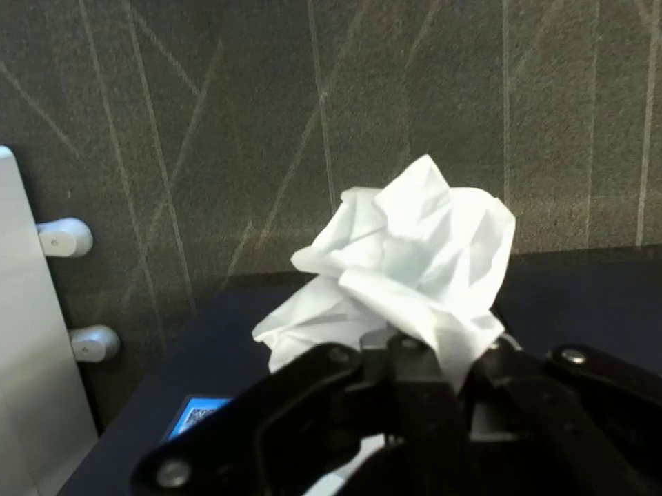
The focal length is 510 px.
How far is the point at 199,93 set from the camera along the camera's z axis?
2.938 feet

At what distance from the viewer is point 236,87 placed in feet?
2.911

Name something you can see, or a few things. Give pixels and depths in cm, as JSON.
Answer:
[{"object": "wad", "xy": [417, 255], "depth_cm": 14.8}]

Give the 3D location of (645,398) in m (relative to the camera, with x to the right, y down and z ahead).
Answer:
(0.064, 0.031, 0.104)

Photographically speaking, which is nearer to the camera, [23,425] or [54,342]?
[23,425]

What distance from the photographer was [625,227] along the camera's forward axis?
0.908 metres

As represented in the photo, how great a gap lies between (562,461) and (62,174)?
1.054 meters

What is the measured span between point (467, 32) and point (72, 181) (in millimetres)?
764

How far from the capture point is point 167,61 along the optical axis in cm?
88.4

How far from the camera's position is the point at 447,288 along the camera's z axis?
0.141 m

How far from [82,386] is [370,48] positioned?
891 millimetres

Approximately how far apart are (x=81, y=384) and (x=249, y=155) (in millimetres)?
604

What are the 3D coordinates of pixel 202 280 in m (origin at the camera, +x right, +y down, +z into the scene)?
(-0.256, 0.064, 1.007)

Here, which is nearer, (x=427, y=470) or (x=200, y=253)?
(x=427, y=470)

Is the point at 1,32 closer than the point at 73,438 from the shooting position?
Yes

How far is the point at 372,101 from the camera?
0.876 metres

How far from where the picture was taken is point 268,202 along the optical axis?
94.6 cm

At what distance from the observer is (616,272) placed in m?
0.790
